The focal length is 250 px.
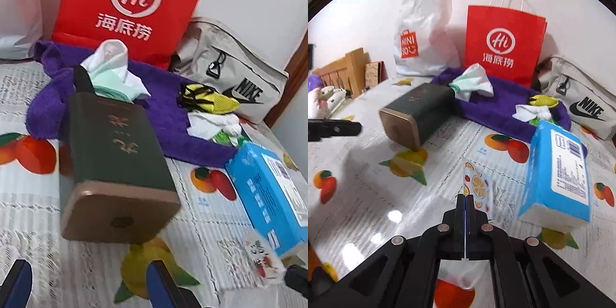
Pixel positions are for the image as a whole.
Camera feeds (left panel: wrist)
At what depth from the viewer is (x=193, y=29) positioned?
491 millimetres

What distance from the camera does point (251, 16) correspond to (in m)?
0.589

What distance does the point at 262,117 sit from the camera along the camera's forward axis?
0.644 metres

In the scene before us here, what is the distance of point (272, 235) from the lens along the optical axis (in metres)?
0.281

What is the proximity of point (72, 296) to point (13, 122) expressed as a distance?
19.1 cm

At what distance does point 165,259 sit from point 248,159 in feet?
0.635

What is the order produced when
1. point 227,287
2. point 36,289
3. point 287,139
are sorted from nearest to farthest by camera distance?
1. point 36,289
2. point 227,287
3. point 287,139

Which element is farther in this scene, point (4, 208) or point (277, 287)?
point (277, 287)

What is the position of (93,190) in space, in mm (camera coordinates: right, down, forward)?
(-37, 22, 147)

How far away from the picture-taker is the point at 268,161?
0.333m

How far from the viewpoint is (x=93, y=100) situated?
0.220 metres

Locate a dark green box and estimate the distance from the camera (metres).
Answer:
(117, 166), 0.171 metres

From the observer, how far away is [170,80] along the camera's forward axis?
476 mm

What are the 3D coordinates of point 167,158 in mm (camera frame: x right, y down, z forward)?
(17, 5, 321)

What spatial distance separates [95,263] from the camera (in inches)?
6.85

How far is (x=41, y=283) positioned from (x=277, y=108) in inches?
34.88

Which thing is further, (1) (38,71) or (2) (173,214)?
(1) (38,71)

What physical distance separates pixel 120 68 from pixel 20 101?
5.56 inches
